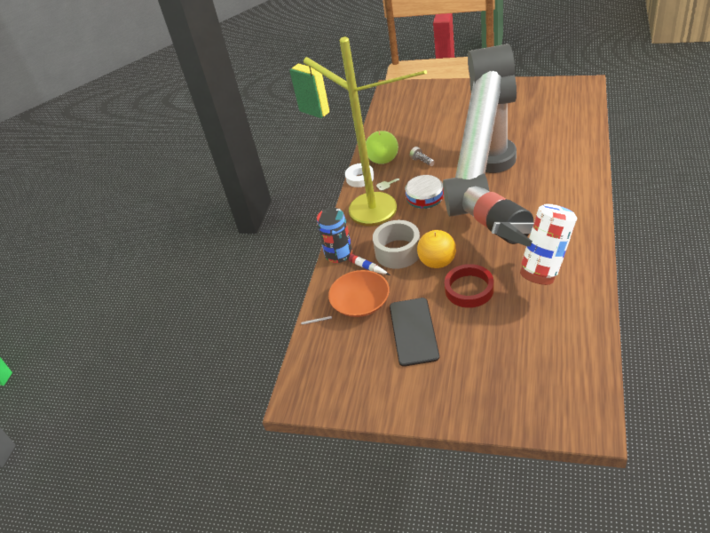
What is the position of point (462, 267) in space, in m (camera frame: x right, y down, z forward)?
(0.214, 0.003, 1.439)

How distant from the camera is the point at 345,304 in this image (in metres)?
1.44

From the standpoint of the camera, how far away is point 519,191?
1.61 metres

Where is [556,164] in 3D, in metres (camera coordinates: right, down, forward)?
(0.461, -0.233, 1.661)

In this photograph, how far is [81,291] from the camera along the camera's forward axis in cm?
293.8

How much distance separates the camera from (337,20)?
14.165 ft

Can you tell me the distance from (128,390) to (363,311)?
1419 millimetres

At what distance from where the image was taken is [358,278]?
147.1 cm

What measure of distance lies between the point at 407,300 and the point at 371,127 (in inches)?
24.81

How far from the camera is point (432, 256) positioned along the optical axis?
143.6 centimetres

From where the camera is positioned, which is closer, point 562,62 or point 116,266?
point 116,266

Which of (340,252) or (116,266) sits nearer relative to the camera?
(340,252)

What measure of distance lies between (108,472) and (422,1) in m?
2.01

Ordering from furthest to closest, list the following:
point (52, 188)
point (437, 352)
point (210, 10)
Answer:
1. point (52, 188)
2. point (210, 10)
3. point (437, 352)

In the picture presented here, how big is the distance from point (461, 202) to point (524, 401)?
0.45 m

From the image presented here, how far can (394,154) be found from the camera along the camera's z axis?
172.8 cm

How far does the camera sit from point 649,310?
2.45 meters
